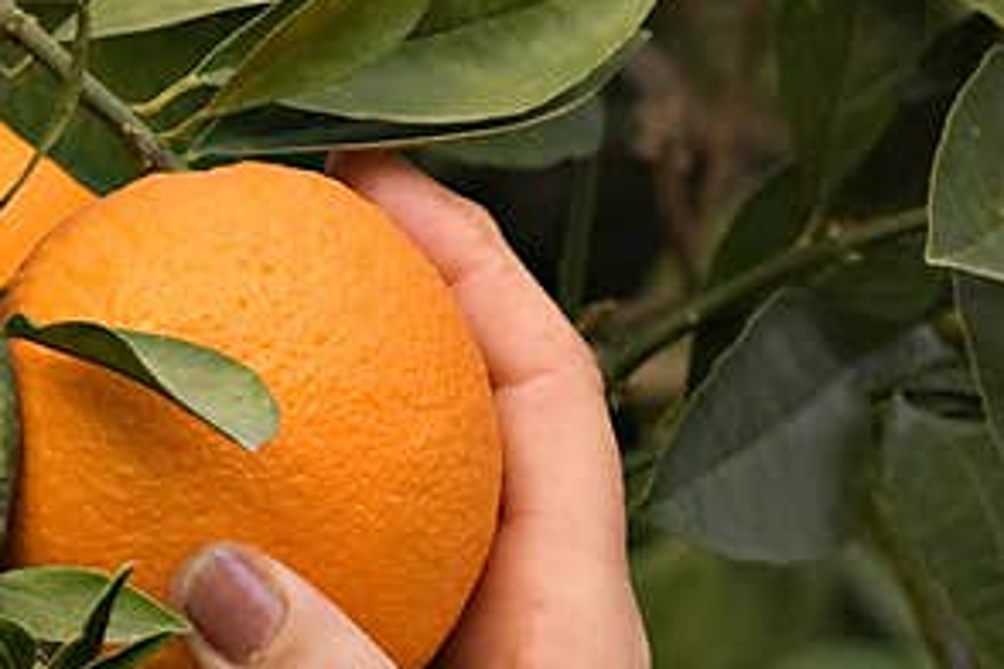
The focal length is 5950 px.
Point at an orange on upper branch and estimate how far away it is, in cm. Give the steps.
Pixel: (326, 377)
Endpoints: (39, 254), (490, 547)
Size in the image = √((490 − 39)² + (547 − 254)²) = 538 px
Physical size ≈ 7.4 cm
Depth = focal length × physical size / size in the image = 5950 × 7.4 / 538 = 81.8 cm
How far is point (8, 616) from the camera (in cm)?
79.1
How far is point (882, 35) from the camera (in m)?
1.014
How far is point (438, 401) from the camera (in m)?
0.839
